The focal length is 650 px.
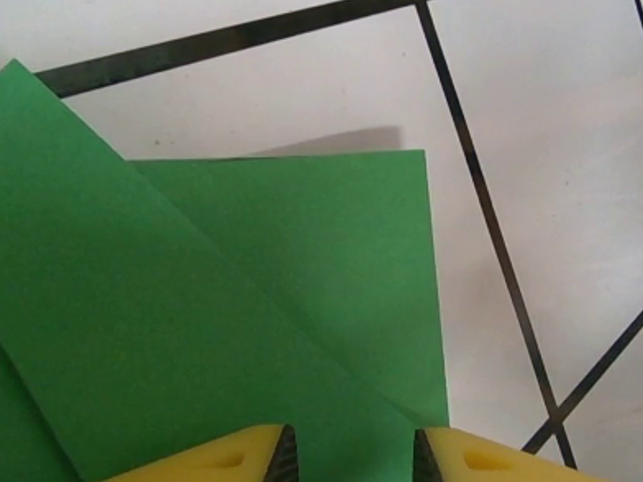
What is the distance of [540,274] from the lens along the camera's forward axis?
0.149 m

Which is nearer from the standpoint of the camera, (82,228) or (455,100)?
(82,228)

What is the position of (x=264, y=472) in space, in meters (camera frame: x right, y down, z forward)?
(-0.007, 0.027, 0.076)

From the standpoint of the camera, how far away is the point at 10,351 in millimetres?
78

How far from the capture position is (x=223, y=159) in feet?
0.324

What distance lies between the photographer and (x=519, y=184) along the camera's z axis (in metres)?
0.146

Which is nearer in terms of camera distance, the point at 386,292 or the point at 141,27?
the point at 141,27

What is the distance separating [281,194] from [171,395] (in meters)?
0.034

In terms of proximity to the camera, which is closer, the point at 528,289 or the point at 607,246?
the point at 528,289

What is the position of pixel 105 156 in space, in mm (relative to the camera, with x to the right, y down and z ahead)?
(-28, -11, 86)

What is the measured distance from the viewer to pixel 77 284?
0.274 ft

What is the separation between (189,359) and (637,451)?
0.135m

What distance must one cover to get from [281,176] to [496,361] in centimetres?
6.6

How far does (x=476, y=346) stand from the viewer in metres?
0.133

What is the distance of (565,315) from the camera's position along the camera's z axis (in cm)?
15.4

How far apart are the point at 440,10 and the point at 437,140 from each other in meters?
0.028

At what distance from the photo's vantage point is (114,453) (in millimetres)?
85
